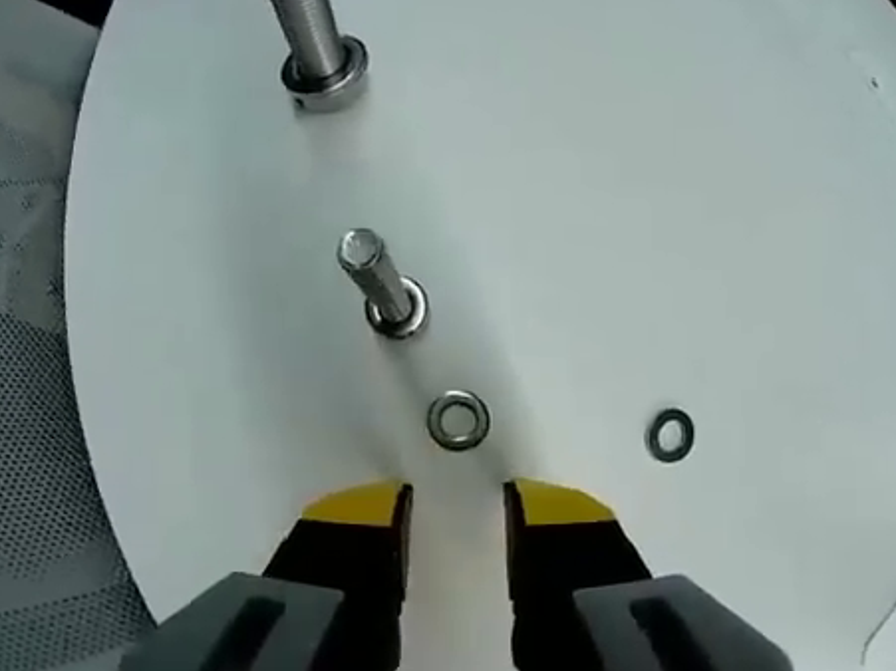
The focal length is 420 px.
The width across the small steel washer at (455, 400) works out to 0.020 metres.
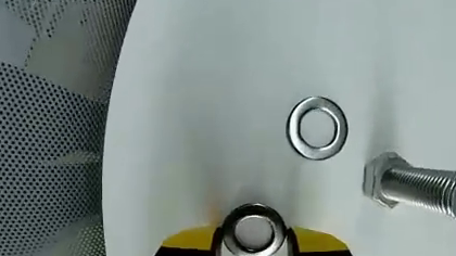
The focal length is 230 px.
The width across the small washer at (313, 103) works out to 0.037 metres.
